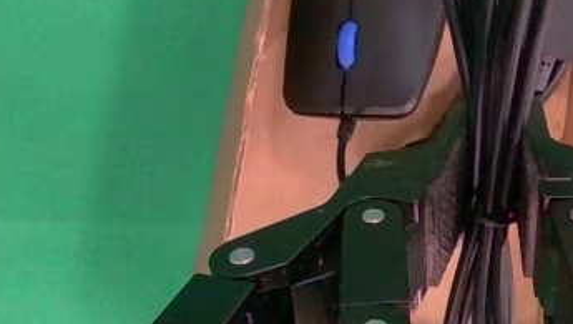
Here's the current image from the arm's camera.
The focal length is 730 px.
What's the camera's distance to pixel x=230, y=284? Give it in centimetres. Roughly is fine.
Roughly 10 centimetres from the viewpoint.
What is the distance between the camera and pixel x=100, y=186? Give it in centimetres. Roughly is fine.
It's roughly 29 centimetres from the lens.
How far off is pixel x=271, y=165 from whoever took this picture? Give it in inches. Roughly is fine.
It's 12 inches away.
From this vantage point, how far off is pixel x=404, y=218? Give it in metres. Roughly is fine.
It's 0.11 metres away.
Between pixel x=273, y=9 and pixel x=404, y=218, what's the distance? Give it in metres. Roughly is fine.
Best guess: 0.20 metres.
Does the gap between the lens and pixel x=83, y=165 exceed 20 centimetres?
yep
